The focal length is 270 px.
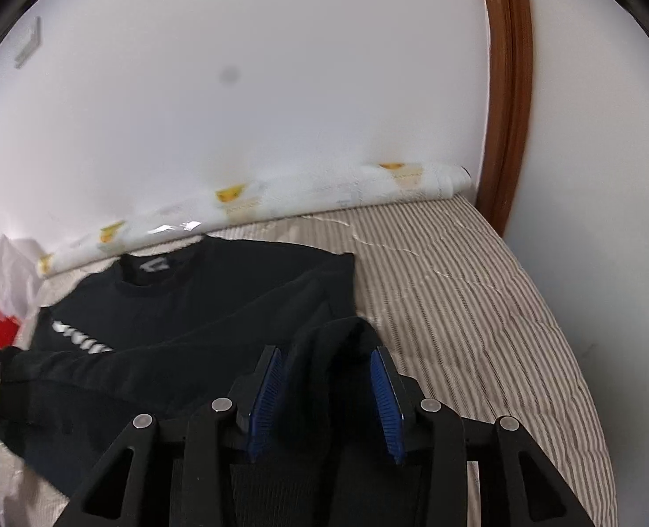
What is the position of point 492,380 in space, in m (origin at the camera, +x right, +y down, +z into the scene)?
(0.150, 0.101, 0.195)

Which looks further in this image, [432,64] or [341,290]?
[432,64]

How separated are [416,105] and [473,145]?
137 millimetres

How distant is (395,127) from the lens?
0.39 meters

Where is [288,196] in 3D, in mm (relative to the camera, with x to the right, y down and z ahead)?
(-52, -97, 390)

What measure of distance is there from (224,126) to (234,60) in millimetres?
105

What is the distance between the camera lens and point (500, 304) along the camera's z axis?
0.831 ft

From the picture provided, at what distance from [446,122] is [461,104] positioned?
4.7 cm

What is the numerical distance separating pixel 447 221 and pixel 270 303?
27.6cm

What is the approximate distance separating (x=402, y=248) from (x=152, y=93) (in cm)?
43.7

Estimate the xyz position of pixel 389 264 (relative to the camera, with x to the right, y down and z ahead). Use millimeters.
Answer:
(75, 1, 312)

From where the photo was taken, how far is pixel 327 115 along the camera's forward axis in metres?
0.37

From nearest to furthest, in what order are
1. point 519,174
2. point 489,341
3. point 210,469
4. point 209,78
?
point 210,469 < point 489,341 < point 209,78 < point 519,174

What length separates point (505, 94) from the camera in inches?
12.44

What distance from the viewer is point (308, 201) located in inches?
15.40

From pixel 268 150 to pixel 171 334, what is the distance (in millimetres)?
297

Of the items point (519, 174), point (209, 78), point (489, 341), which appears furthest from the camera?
point (519, 174)

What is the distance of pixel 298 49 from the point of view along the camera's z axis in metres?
0.30

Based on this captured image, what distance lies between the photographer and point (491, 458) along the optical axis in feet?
0.17

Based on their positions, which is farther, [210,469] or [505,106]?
[505,106]

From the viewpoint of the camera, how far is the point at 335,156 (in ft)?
1.36

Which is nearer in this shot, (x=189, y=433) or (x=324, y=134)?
(x=189, y=433)

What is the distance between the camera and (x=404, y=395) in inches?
3.11
